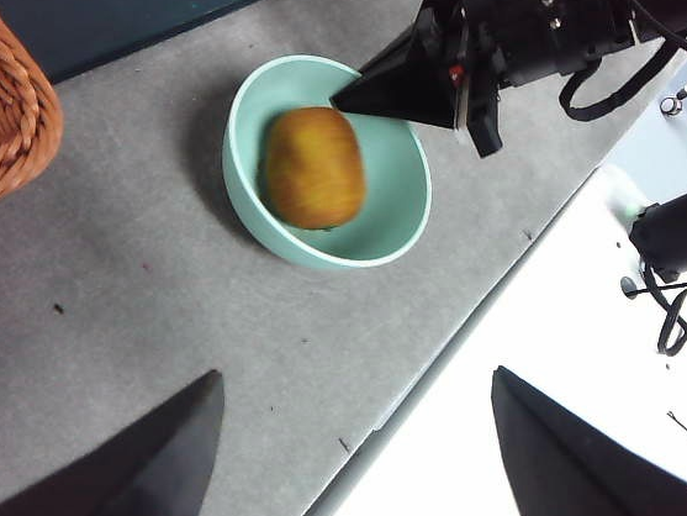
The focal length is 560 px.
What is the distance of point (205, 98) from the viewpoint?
0.33 meters

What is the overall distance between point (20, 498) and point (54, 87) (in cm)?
26.8

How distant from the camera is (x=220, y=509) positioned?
10.63 inches

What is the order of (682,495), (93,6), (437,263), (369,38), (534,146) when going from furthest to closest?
(534,146) → (369,38) → (437,263) → (93,6) → (682,495)

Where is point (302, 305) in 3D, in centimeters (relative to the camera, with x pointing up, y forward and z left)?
(-2.7, 32.2, 2.3)

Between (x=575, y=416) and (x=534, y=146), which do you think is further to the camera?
(x=534, y=146)

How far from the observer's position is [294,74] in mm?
313

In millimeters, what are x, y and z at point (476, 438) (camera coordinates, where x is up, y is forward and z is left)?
(-112, 349, -83)

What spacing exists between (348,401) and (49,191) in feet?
0.62

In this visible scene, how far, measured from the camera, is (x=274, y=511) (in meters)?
0.28

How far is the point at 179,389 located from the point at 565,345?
0.28 metres

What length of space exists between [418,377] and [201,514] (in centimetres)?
14.5

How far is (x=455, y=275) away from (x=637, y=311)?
185 mm

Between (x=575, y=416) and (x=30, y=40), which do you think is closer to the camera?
(x=575, y=416)

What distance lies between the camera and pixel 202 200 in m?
0.31

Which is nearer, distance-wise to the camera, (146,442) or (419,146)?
(146,442)

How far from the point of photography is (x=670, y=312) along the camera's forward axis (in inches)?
18.53

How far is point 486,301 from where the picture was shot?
1.285ft

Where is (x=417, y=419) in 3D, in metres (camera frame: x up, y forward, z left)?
(-0.096, 0.334, -0.044)

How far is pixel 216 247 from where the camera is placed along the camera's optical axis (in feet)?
1.01

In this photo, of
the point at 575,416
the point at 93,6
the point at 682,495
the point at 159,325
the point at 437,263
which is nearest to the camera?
the point at 682,495

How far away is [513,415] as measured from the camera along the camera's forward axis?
10.4cm

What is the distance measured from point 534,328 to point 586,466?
1.101 feet
